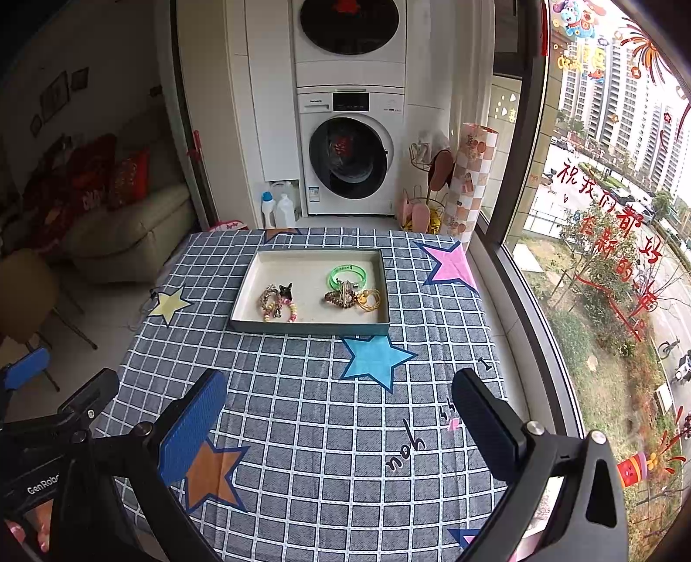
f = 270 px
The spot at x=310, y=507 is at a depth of 26.5 cm.
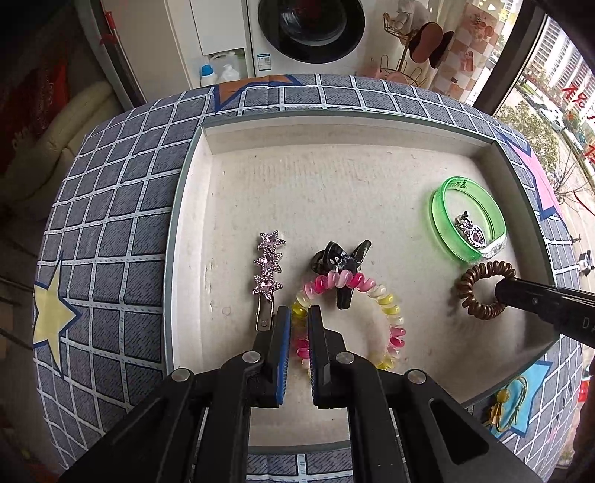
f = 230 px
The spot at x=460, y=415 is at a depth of 4.3 cm.
